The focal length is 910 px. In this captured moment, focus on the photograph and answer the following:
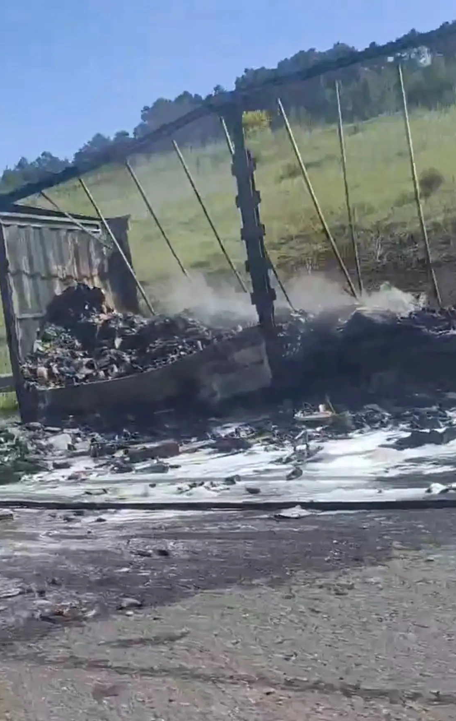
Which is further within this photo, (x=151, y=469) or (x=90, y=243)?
(x=90, y=243)

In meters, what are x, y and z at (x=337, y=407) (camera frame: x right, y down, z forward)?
(1.66, 0.72, 13.77)

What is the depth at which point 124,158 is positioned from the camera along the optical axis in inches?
567

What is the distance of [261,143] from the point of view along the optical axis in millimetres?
46404

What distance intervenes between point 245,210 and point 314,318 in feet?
7.90

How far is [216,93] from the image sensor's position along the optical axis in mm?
13332

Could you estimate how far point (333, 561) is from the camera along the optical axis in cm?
599

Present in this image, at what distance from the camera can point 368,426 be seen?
481 inches

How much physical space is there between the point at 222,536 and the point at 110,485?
3.05m

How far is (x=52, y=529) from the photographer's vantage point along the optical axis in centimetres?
796

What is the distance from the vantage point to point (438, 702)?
363 centimetres

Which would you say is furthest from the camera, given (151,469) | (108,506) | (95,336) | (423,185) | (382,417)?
(423,185)

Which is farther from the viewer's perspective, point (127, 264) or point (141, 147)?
point (127, 264)

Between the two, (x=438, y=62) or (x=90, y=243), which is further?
(x=438, y=62)

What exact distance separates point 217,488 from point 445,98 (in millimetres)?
39393

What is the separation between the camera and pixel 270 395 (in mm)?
14385

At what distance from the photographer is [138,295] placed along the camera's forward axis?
19.5 meters

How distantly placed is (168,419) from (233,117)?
479 cm

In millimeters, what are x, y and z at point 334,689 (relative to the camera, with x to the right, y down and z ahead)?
(446, 1382, 3847)

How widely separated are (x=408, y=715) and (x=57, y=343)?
13536mm

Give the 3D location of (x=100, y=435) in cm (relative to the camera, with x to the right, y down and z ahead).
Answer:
(-199, 117, 1418)

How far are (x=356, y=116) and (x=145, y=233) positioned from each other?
20589mm

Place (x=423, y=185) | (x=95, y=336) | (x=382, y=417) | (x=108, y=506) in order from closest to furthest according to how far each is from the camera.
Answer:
(x=108, y=506) → (x=382, y=417) → (x=95, y=336) → (x=423, y=185)
